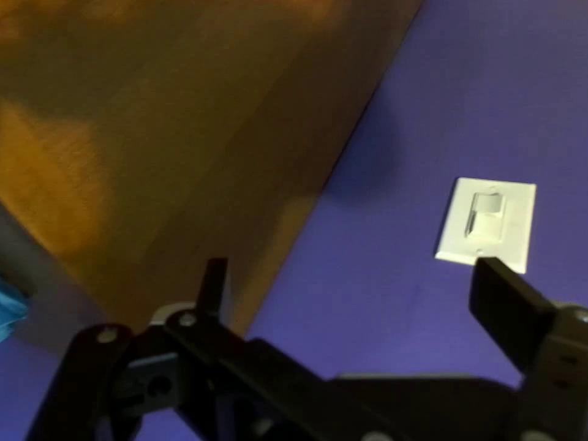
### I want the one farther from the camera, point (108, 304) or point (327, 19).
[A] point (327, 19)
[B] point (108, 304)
A

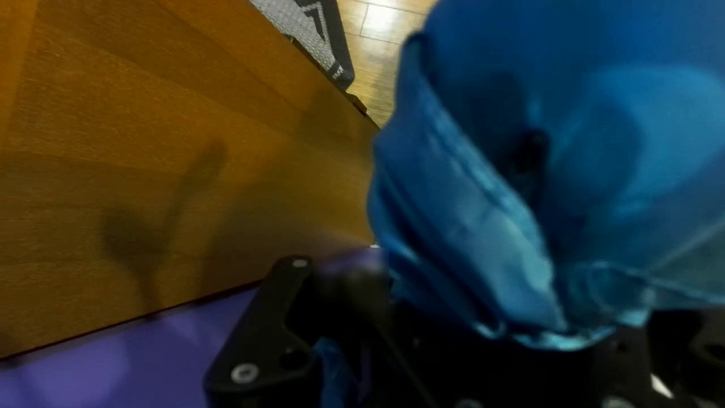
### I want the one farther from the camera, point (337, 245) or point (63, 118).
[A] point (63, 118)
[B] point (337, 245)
B

